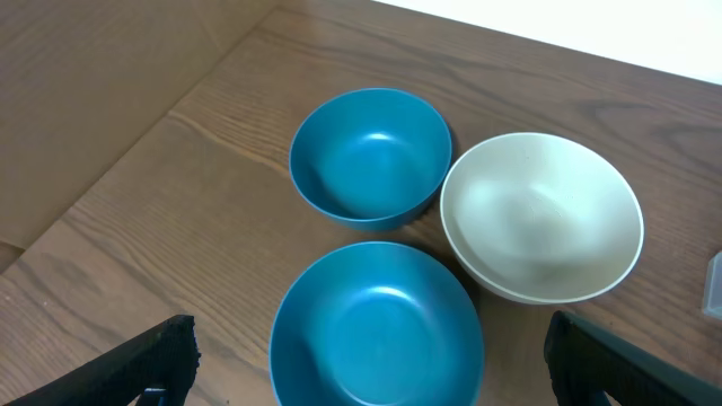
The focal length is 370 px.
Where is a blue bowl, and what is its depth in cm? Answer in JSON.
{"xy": [377, 344], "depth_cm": 34.2}
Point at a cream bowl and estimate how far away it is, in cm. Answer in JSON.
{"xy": [543, 220], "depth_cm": 38.2}
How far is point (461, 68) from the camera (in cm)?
50.5
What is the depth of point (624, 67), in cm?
46.9
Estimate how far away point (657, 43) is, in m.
0.434
